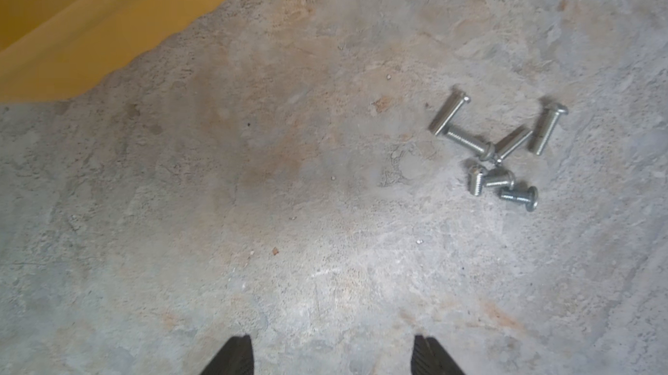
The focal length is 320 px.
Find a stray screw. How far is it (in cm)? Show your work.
Position in the image: (454, 133)
Endpoints: (444, 131), (493, 155)
Apparent size = √((493 - 444)² + (155 - 131)²) = 55 px
Actual size ≈ 2.4 cm
Distance from the camera = focal length × actual size / apparent size = 320 × 2.4 / 55 = 14.0 cm
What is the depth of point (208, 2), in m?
0.134
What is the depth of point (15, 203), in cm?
16.0
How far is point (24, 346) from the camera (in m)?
0.171
